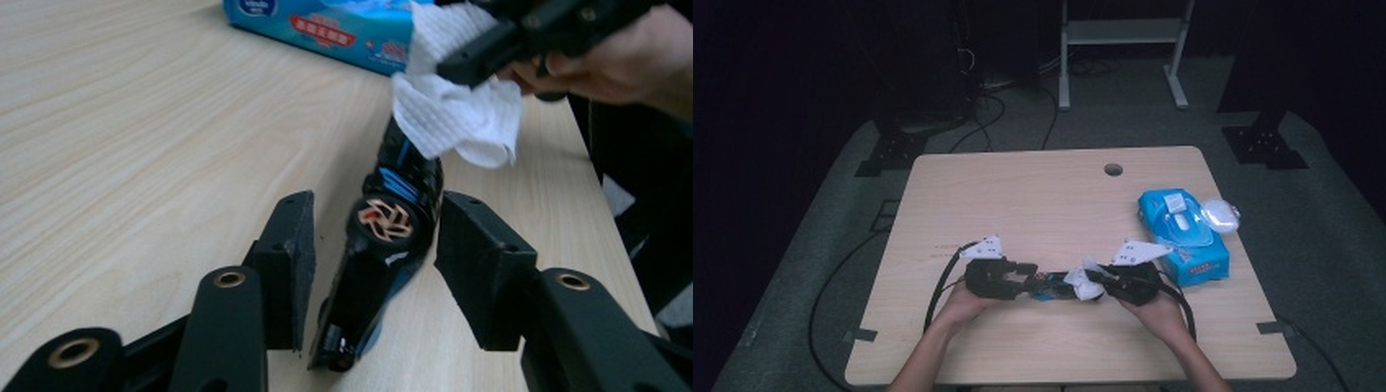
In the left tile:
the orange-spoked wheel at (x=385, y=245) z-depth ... 10 centimetres
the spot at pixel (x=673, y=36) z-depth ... 19 centimetres
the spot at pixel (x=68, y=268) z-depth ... 14 centimetres
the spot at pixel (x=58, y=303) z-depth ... 13 centimetres
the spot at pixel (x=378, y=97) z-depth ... 31 centimetres
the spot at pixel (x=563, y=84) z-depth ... 21 centimetres
